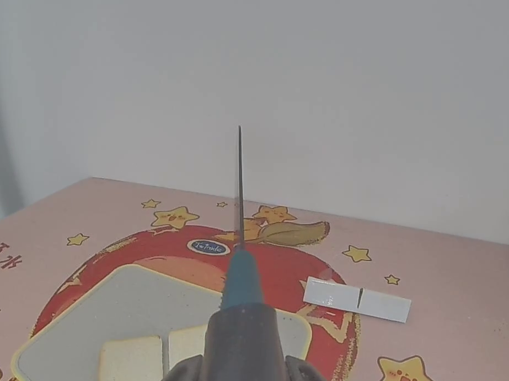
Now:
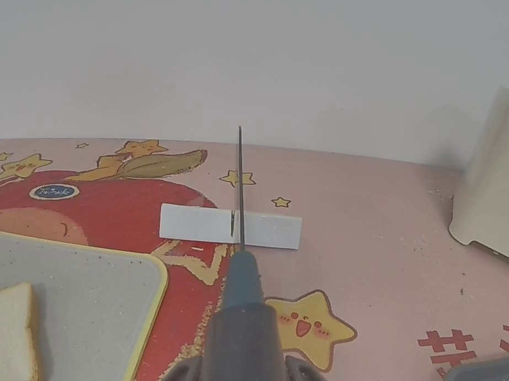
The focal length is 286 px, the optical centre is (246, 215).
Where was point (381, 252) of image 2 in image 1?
[467, 331]
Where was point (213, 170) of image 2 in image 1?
[336, 243]
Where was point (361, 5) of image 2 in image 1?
[469, 106]
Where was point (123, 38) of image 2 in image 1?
[266, 121]
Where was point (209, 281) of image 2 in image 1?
[340, 339]
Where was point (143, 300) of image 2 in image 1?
[294, 348]
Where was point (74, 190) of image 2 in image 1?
[225, 248]
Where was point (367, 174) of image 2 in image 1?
[463, 256]
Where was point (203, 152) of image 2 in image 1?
[326, 224]
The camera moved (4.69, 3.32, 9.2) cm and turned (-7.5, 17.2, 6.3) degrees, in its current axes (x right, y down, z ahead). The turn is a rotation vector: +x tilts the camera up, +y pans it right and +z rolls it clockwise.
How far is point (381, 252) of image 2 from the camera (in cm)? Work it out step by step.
Match in image 1: (467, 331)
Lens distortion: too large to triangulate
Depth by eye ≈ 24.0 cm
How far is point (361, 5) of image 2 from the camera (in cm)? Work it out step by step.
Match in image 1: (469, 106)
Lens distortion: too large to triangulate
Depth by eye ≈ 30.9 cm
